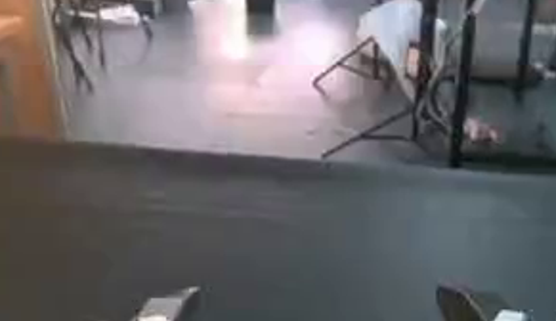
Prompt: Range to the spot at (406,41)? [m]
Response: around 3.445 meters

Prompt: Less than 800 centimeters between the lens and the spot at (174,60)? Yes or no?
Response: yes

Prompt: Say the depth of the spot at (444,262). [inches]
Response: around 18.1 inches

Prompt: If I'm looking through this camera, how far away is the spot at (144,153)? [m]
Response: around 0.631 meters

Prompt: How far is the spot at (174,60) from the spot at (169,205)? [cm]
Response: around 368.8 centimeters

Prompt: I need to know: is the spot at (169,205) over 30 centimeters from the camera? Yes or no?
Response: yes

